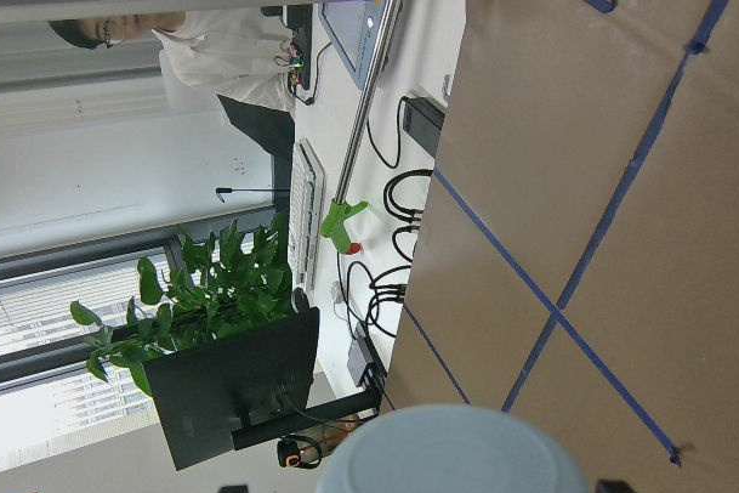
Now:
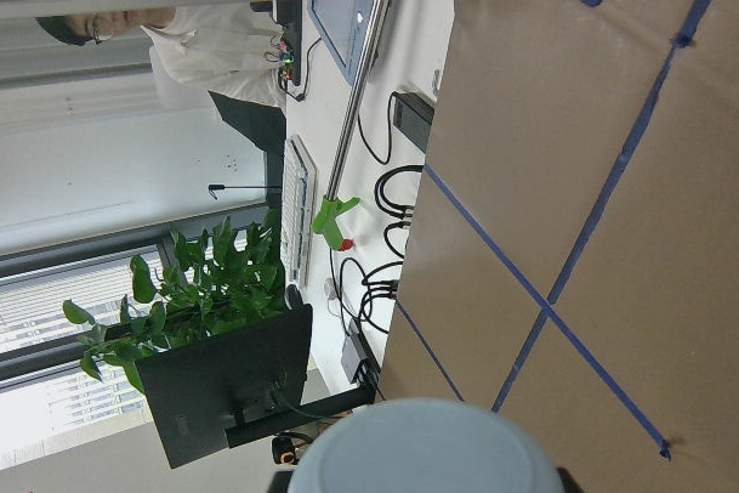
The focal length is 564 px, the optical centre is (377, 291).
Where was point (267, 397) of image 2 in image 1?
[273, 400]
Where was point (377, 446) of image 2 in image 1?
[399, 447]
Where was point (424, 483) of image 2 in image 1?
[446, 485]
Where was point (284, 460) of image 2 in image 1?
[289, 463]
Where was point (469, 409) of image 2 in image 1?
[493, 415]
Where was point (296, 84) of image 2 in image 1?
[305, 88]
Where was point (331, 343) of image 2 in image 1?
[338, 346]
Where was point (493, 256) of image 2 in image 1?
[502, 261]
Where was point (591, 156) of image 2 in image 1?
[602, 161]
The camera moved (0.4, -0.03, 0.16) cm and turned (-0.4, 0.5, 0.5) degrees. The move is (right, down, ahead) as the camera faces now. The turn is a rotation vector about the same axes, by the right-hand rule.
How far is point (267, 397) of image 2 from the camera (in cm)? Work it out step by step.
Match in image 1: (273, 400)
Lens distortion: small
With the camera's turn undone = (273, 400) rotated by (0.4, -0.5, -0.5) degrees = (269, 397)
Disparity in x = 269 − 267 = 2 px, too small to triangulate
Depth by eye ≈ 119.7 cm
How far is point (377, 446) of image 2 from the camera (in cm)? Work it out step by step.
Match in image 1: (399, 447)
Lens distortion: small
With the camera's turn undone = (399, 447) rotated by (0.4, -0.5, -0.5) degrees = (395, 443)
Disparity in x = 395 − 377 = 18 px
Pixels from centre = 395 − 377 = 18 px
Depth = (focal length × move right − pixels from centre × move ahead) / disparity = (564 × 0.4 − 18 × 0.16) / 18 = (225.6 − 2.88) / 18 = 222.72 / 18 = 12.4 cm
